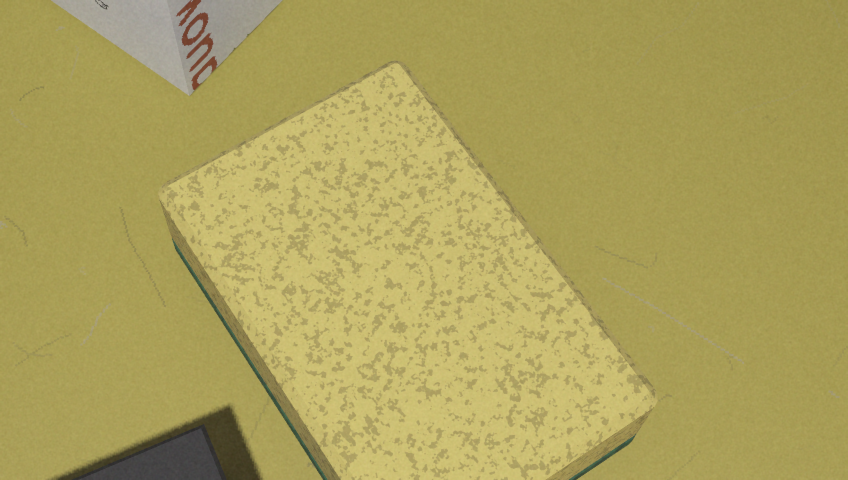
What distance separates the spot at (236, 239) from the camera? [centimeters] No need to be exact. Return JSON.
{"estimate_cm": 26}
Please estimate how far the spot at (246, 221) lies from the spot at (381, 384). [centimeters] No need to be exact. Return JSON.
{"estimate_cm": 4}
Is it the spot at (332, 375) or the spot at (637, 93) that's farther from the camera? Return JSON.
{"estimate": "spot at (637, 93)"}
I want to know how far the sponge at (401, 297) is from the camera. [centimeters] No need to be exact. Return JSON.
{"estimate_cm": 26}
